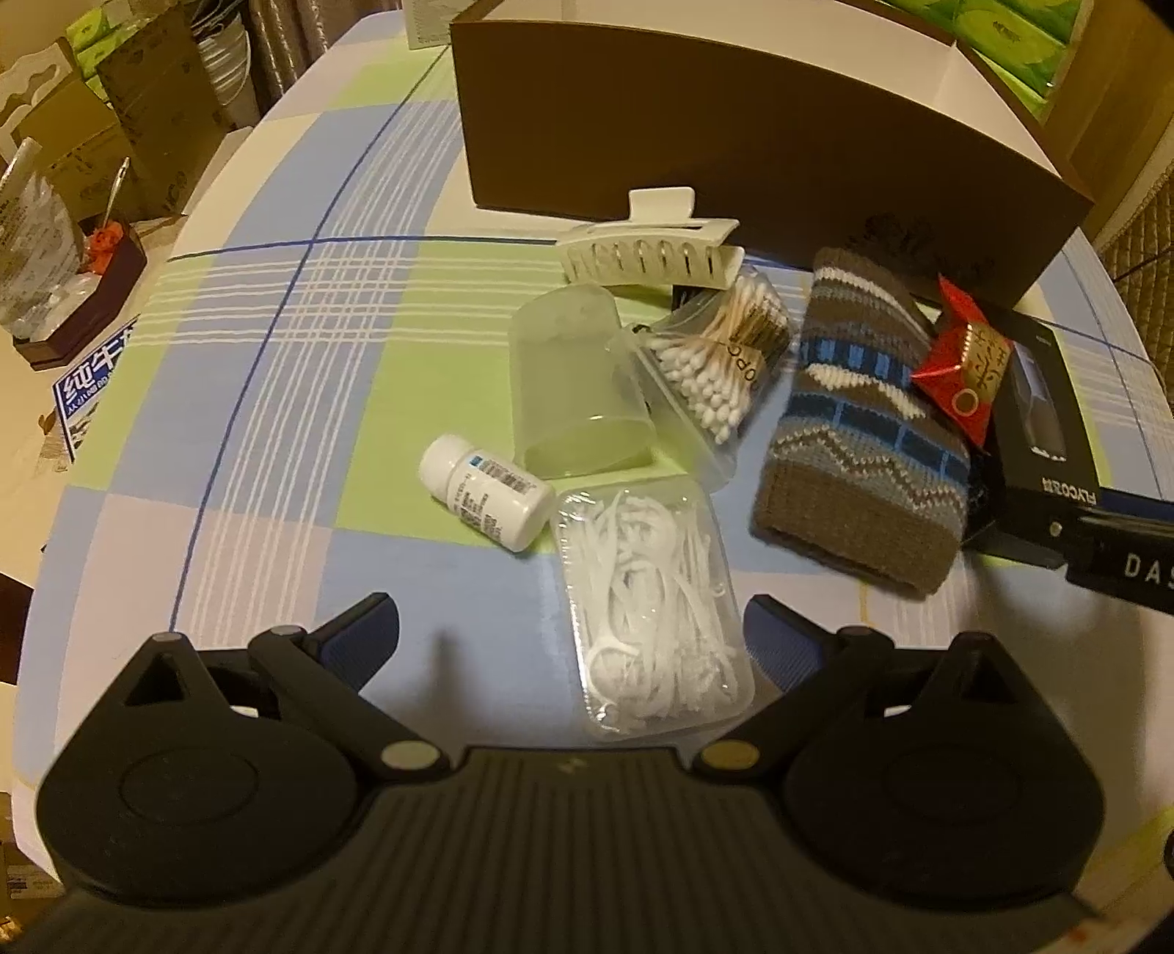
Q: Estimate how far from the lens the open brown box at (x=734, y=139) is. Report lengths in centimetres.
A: 21.7 centimetres
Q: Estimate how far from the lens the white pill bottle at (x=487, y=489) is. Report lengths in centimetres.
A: 18.8 centimetres
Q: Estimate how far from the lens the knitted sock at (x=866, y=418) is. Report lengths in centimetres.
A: 19.2 centimetres
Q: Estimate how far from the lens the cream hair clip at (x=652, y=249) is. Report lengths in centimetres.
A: 23.3 centimetres
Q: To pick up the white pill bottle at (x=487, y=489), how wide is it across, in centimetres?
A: 2.6 centimetres
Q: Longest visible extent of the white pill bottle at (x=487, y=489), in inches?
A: 2.1 inches
